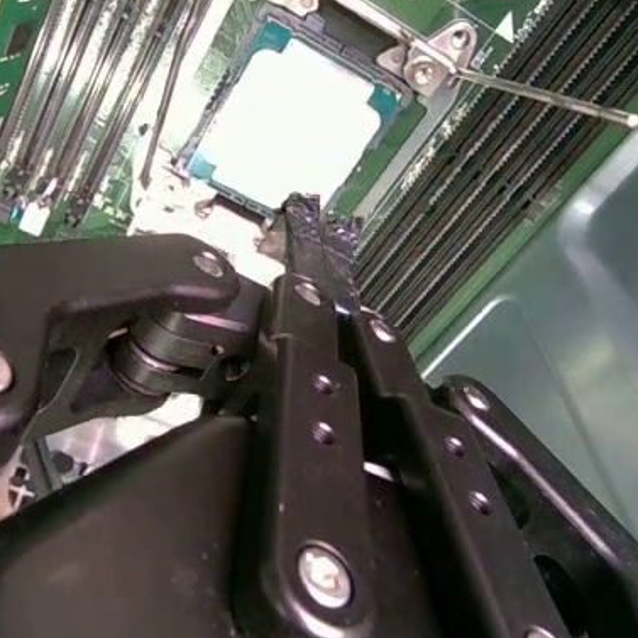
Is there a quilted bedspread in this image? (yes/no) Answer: No.
